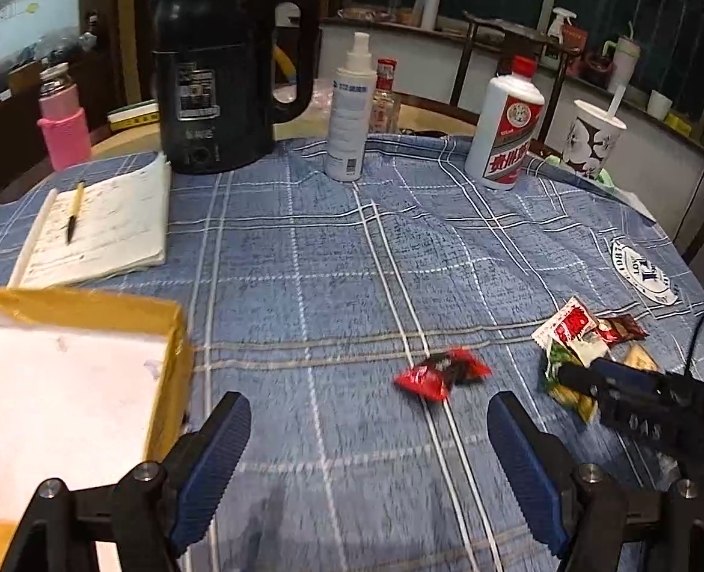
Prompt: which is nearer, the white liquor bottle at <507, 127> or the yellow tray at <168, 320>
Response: The yellow tray.

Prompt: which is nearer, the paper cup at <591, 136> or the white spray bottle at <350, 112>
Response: The white spray bottle.

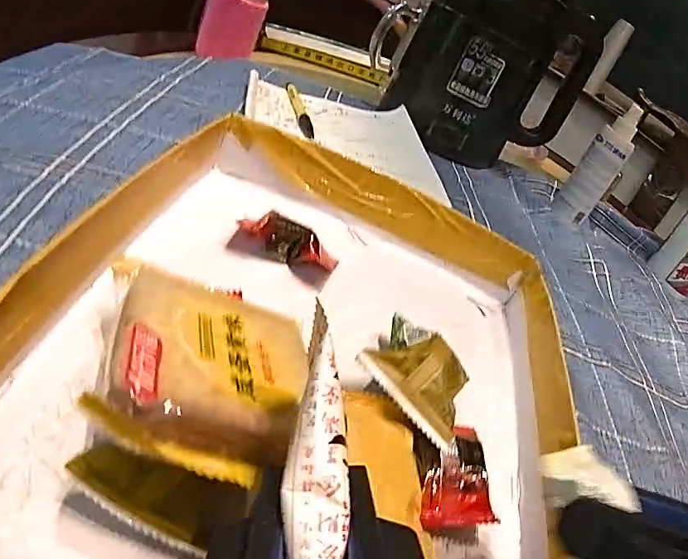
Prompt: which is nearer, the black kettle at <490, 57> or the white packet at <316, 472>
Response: The white packet.

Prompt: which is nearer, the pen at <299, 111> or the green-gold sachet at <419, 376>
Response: The green-gold sachet.

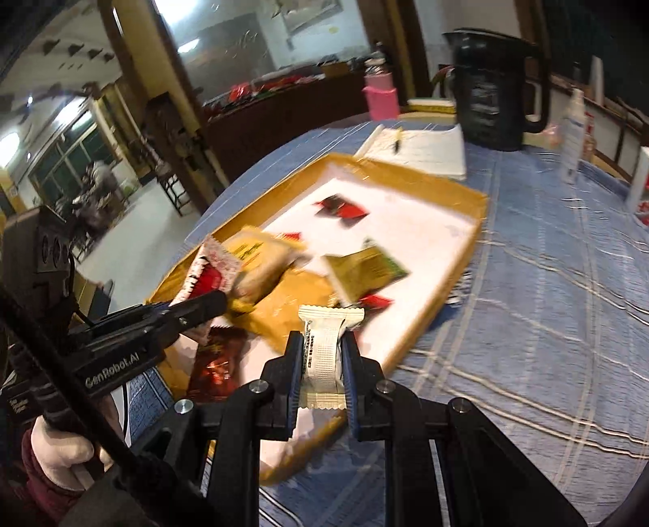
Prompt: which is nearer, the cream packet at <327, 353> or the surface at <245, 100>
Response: The cream packet at <327, 353>.

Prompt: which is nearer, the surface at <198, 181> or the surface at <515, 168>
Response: The surface at <515, 168>.

